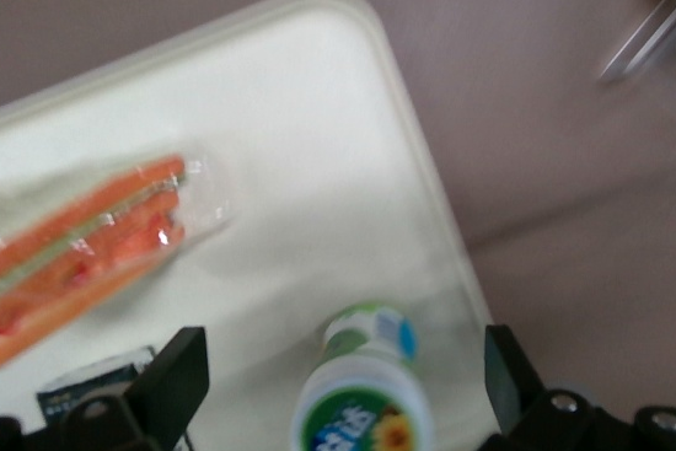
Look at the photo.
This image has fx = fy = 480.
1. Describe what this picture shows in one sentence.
A gripper's black fingers are over a pale tray holding an orange item in clear plastic wrap, a small dark packet, and a white container with a green label and a flower on it.
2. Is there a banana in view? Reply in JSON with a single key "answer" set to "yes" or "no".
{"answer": "no"}
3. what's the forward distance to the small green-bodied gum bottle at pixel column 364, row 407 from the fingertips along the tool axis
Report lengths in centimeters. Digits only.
1.6
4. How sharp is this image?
Somewhat blurry
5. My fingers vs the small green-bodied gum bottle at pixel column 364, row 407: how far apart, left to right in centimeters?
0.4 right
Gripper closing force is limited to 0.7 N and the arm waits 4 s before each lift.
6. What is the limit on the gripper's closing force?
0.7 N
